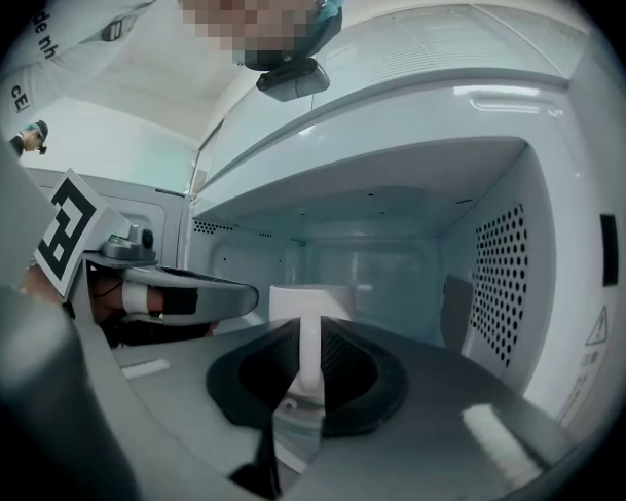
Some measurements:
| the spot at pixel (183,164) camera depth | 180.9 cm |
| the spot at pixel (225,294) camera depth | 9.9 cm |
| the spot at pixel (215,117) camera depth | 160.7 cm |
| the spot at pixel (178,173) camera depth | 177.4 cm |
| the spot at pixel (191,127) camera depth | 180.0 cm |
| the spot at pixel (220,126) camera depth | 150.5 cm |
